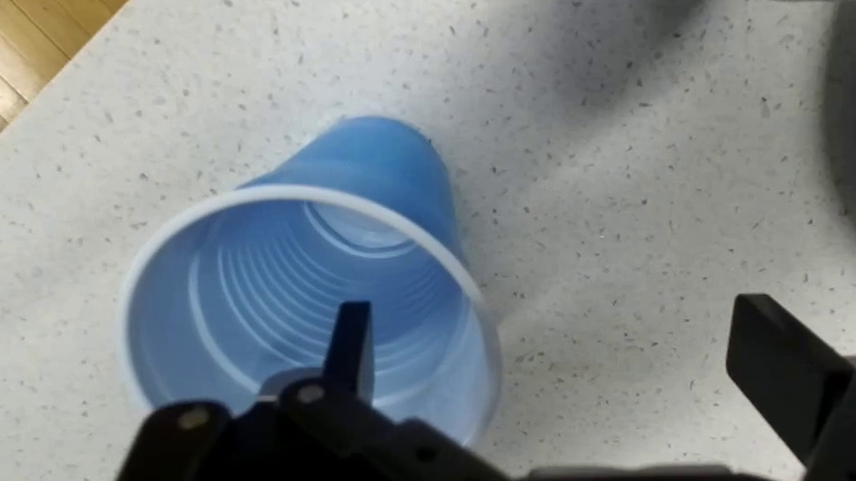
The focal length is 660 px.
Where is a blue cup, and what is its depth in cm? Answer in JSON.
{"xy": [330, 232], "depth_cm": 26.8}
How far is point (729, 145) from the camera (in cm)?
25.0
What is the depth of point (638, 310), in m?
0.283
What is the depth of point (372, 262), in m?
0.268
